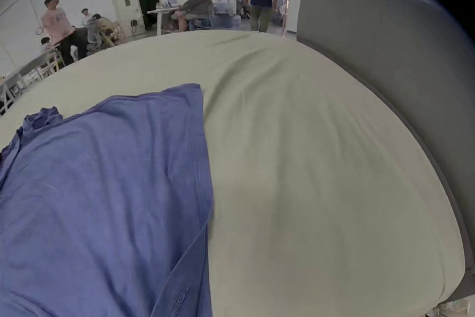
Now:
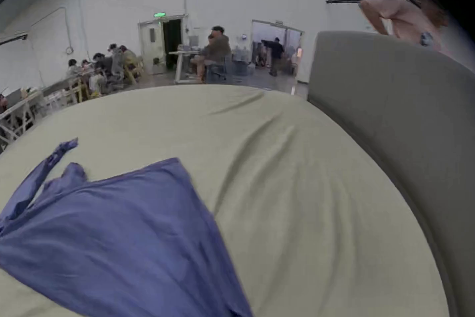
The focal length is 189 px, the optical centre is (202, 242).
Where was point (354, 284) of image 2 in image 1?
[363, 174]
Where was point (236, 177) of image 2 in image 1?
[228, 88]
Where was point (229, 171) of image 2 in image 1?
[220, 84]
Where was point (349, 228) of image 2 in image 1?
[348, 129]
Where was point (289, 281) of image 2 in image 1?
[295, 162]
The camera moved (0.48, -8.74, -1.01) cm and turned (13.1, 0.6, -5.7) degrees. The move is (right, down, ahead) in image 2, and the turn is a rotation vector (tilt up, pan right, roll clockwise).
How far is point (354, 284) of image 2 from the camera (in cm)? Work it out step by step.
Same point in image 1: (363, 174)
Lens distortion: too large to triangulate
Depth ≈ 21.3 cm
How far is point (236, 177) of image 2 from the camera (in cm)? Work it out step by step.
Same point in image 1: (228, 88)
Lens distortion: too large to triangulate
Depth ≈ 33.5 cm
